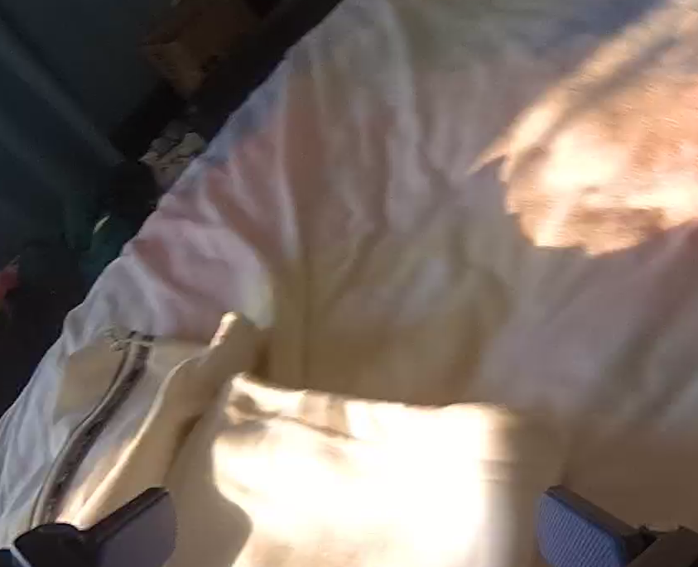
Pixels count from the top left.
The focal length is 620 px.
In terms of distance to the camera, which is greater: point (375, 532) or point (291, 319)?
point (291, 319)
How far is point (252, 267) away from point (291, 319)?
85 mm
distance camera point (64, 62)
1517 mm
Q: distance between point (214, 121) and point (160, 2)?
862 mm
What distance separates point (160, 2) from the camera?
1665 mm
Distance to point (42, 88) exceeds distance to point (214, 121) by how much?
379 mm
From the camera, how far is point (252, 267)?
451 mm
